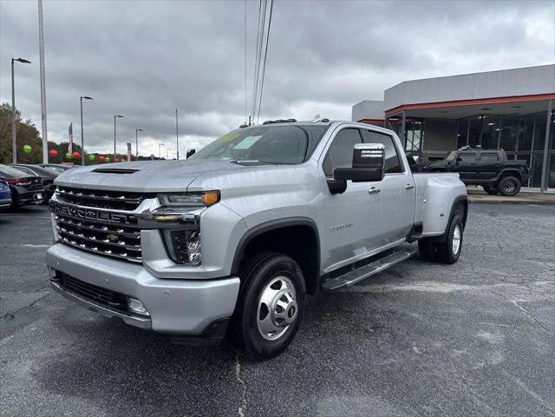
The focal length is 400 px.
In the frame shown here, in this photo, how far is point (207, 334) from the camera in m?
2.53

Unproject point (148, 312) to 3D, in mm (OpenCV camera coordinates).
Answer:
(-794, 639, 2475)

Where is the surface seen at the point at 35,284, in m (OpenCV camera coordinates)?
(-2.94, 0.92, 4.89)

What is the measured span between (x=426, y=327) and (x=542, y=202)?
49.7ft

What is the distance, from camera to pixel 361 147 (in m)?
3.19

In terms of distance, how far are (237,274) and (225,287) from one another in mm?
206

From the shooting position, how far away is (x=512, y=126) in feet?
87.3

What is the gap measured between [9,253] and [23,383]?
4763 mm

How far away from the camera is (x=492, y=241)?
808 cm

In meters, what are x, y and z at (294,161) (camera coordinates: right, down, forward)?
(0.15, -0.41, 3.49)

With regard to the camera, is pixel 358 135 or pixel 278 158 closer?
pixel 278 158

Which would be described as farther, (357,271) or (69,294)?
(357,271)

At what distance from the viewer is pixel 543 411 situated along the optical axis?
251 centimetres

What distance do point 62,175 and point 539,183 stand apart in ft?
98.4

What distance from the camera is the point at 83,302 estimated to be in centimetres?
288

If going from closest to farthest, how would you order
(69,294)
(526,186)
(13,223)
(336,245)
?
(69,294) → (336,245) → (13,223) → (526,186)

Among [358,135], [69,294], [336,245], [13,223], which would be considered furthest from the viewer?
[13,223]

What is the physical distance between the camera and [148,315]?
2506 millimetres

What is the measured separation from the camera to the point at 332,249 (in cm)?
356

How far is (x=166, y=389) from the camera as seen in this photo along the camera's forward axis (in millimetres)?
2684

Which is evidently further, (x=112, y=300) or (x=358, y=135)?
(x=358, y=135)

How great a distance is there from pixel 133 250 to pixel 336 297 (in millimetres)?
2670

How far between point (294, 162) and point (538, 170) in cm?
2836
